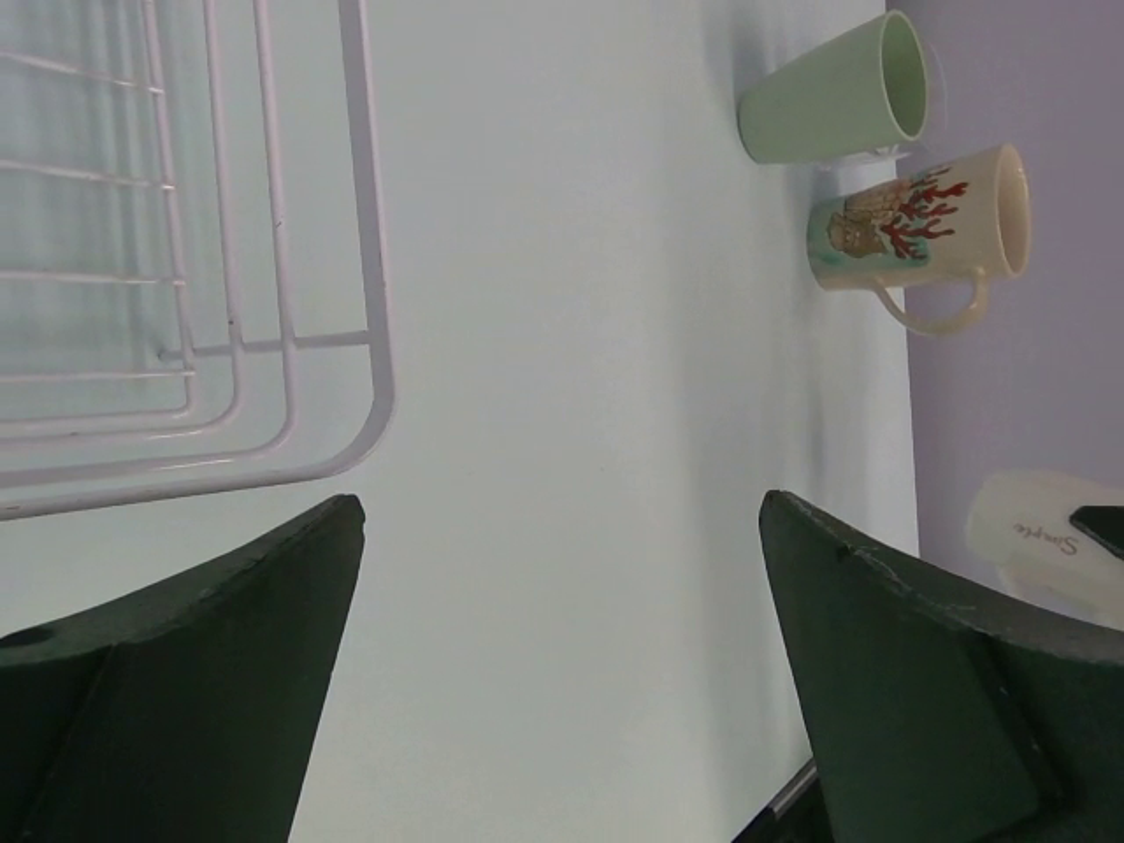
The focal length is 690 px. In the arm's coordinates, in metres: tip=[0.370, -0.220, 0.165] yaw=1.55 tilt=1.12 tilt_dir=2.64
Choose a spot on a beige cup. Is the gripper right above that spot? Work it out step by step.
Beige cup: pixel (945, 223)
Spot straight below the gripper: (292, 488)
Error right in the picture ≈ 0.412 m
Error up in the picture ≈ 0.170 m
Picture right, in the arm's axes = (cos(yaw), sin(yaw)) = (cos(1.55), sin(1.55)) = (0.021, 1.000)
Picture up, in the arm's axes = (-sin(yaw), cos(yaw)) = (-1.000, 0.021)
Move = error right × picture right + error up × picture up = 0.412 × (0.021, 1.000) + 0.170 × (-1.000, 0.021) = (-0.161, 0.416) m
Target = tip + move = (0.370, -0.220) + (-0.161, 0.416) = (0.209, 0.196) m
Distance to move = √((-0.161)² + 0.416²) = 0.446 m
Lined up (within 0.02 m)? 0.446 ≥ 0.02, so no
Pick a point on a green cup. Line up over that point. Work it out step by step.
Green cup: pixel (852, 95)
Spot straight below the gripper: (292, 488)
Error right in the picture ≈ 0.315 m
Error up in the picture ≈ 0.235 m
Picture right, in the arm's axes = (cos(yaw), sin(yaw)) = (cos(1.55), sin(1.55)) = (0.021, 1.000)
Picture up, in the arm's axes = (-sin(yaw), cos(yaw)) = (-1.000, 0.021)
Move = error right × picture right + error up × picture up = 0.315 × (0.021, 1.000) + 0.235 × (-1.000, 0.021) = (-0.228, 0.320) m
Target = tip + move = (0.370, -0.220) + (-0.228, 0.320) = (0.142, 0.100) m
Distance to move = √((-0.228)² + 0.320²) = 0.393 m
Lined up to begin with (within 0.02 m)? 0.393 ≥ 0.02, so no
